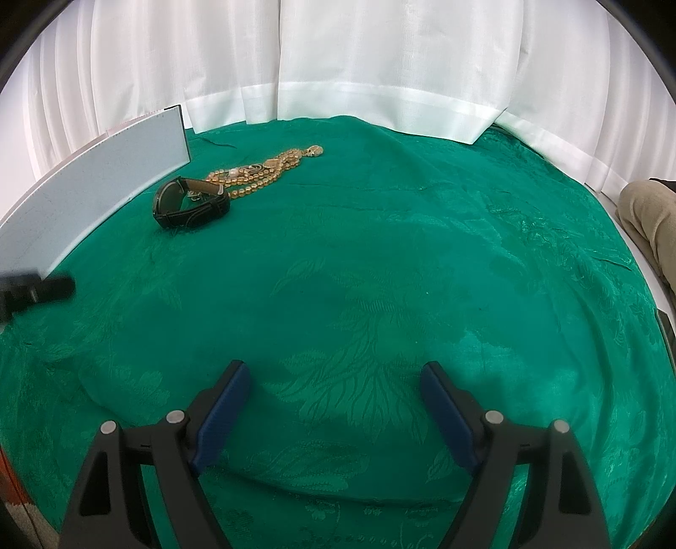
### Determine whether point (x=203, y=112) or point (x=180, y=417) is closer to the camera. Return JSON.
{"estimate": "point (x=180, y=417)"}

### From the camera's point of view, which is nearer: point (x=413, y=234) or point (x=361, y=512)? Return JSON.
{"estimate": "point (x=361, y=512)"}

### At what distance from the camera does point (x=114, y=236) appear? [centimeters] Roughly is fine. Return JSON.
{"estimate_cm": 20}

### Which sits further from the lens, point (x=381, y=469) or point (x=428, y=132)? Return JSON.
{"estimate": "point (x=428, y=132)"}

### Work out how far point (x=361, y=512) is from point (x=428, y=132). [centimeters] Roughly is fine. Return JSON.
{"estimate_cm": 54}

